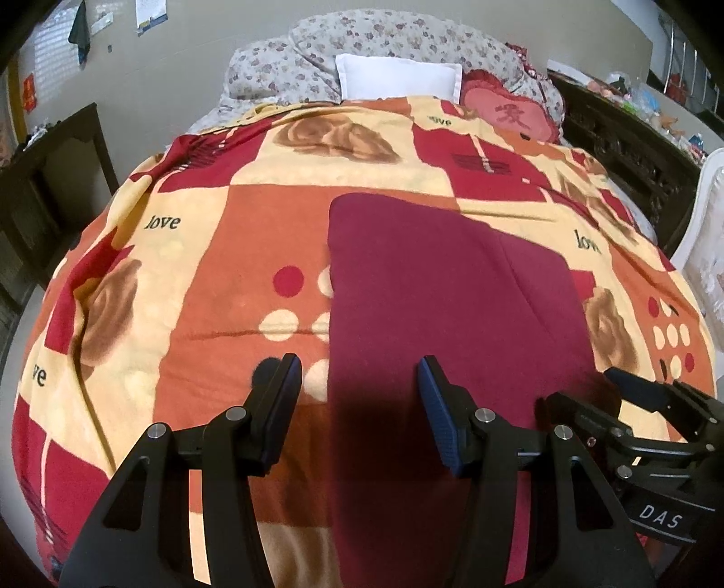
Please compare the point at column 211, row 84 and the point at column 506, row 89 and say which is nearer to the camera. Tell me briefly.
The point at column 506, row 89.
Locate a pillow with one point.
column 398, row 82
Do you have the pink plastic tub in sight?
Nope
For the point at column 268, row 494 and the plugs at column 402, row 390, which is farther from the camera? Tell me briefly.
The camera can't see the plugs from here.
